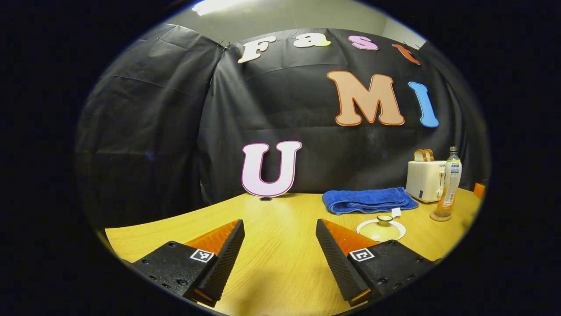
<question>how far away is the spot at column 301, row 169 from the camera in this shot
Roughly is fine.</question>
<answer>Roughly 25in from the viewpoint.</answer>
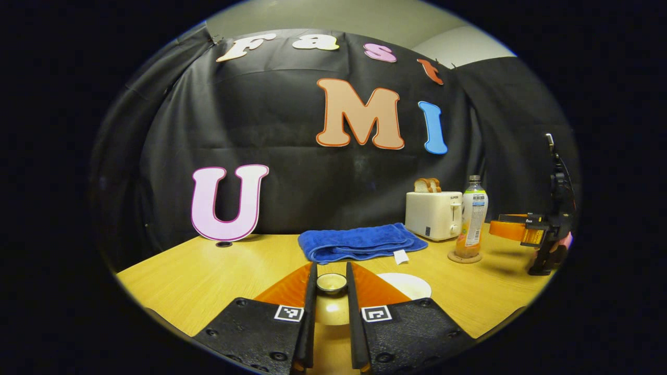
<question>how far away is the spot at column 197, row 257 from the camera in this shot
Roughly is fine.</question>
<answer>Roughly 11in from the viewpoint.</answer>
